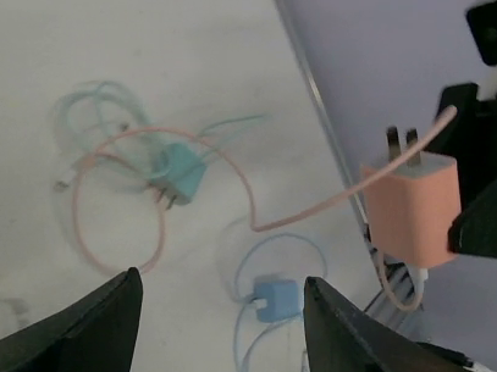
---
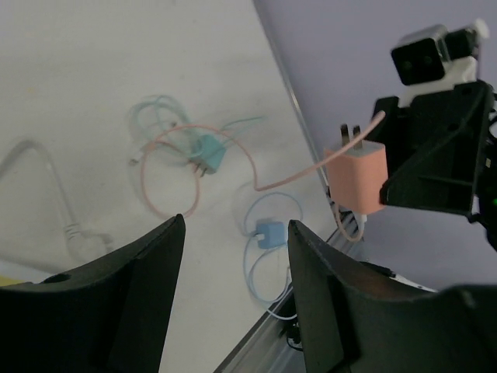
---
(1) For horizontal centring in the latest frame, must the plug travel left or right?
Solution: left
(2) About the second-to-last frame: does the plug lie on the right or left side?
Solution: right
